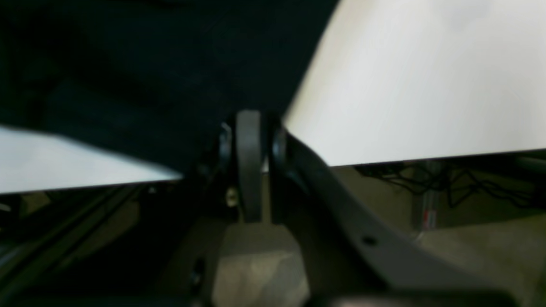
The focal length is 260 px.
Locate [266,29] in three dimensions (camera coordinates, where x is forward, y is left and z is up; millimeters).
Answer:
(149, 4, 70)

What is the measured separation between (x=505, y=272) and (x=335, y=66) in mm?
1654

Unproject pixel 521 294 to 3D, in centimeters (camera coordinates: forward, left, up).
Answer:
(133.4, -123.2, -69.9)

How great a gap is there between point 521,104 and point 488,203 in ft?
4.112

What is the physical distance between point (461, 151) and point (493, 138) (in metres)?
0.030

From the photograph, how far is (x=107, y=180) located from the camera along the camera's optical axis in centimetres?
15.2

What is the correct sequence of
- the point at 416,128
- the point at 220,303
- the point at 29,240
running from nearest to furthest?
the point at 416,128
the point at 29,240
the point at 220,303

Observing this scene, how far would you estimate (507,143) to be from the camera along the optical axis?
0.215 meters

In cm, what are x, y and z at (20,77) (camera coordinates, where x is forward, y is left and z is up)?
(14.0, 14.2, 4.3)

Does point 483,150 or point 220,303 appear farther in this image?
point 220,303

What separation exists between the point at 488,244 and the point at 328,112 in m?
1.474

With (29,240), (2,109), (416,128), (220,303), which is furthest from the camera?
(220,303)

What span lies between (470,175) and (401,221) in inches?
13.85

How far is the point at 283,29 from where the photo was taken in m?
0.149

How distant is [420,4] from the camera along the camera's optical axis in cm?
18.5

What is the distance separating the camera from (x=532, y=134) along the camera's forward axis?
0.715ft

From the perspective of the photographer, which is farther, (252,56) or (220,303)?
(220,303)

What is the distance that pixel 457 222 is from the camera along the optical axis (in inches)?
45.94

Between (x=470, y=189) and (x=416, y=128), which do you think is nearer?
(x=416, y=128)

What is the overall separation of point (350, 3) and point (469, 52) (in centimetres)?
9.9

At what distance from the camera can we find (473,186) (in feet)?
3.749

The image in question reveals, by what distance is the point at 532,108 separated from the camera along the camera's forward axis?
215 mm

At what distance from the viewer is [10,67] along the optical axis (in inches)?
5.46
